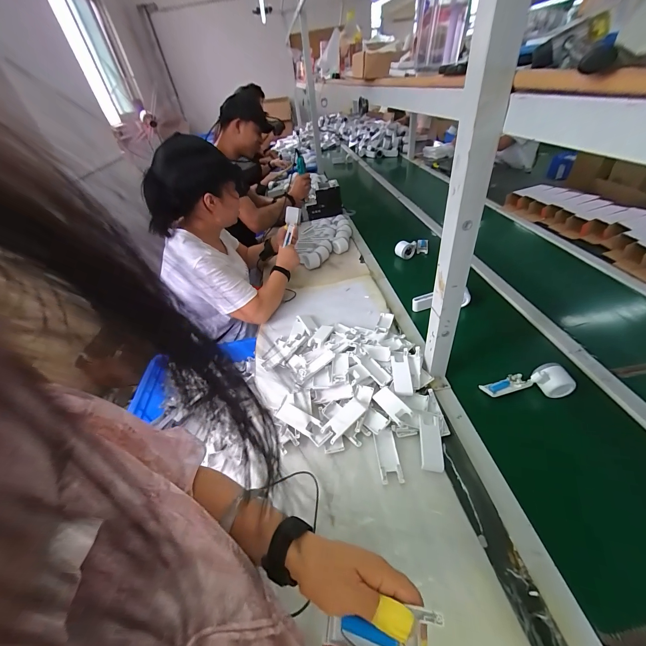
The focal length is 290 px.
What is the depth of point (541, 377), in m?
0.596
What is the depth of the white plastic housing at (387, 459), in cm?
55.3
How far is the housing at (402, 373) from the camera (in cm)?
66.0
